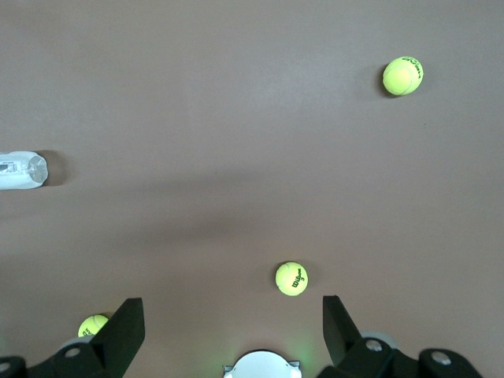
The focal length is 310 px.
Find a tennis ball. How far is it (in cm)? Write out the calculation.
Pixel: (403, 74)
Endpoints: (390, 63), (415, 88)
Span in the image = √((415 - 390)² + (88 - 63)²) = 35 px
True span ≈ 6.4 cm
Distance from the camera = focal length × true span / span in the image = 310 × 6.4 / 35 = 56.7 cm
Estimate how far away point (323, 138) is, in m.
0.618
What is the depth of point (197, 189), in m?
0.647
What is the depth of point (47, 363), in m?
0.104
